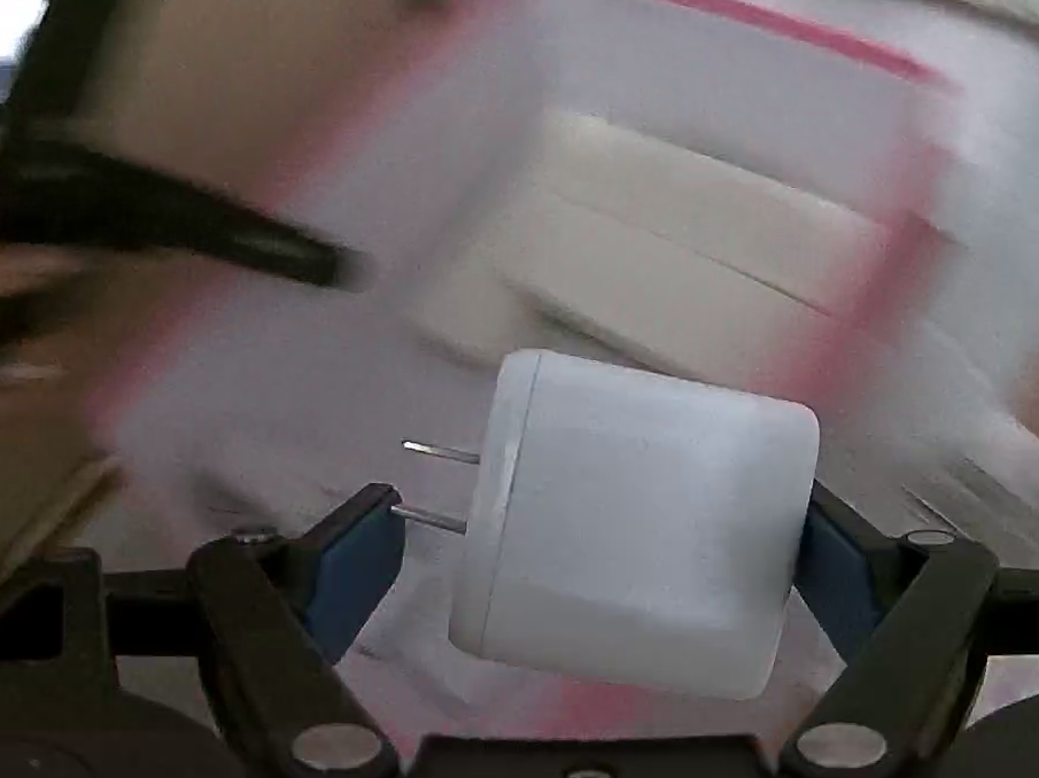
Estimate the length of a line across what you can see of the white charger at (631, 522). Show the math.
Physical size ≈ 4.8 cm
Endpoints: (600, 681), (661, 374)
Size in pixels = √((661 - 600)² + (681 - 374)²) = 313 px
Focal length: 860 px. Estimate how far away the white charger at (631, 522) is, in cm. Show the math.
Distance from the camera = focal length · physical size / size in pixels = 860 · 4.8 / 313 = 13.2 cm
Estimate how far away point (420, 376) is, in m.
0.376
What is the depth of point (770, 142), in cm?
36.8
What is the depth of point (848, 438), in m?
0.326
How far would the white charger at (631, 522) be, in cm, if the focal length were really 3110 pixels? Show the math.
Distance from the camera = focal length · physical size / size in pixels = 3110 · 4.8 / 313 = 47.7 cm
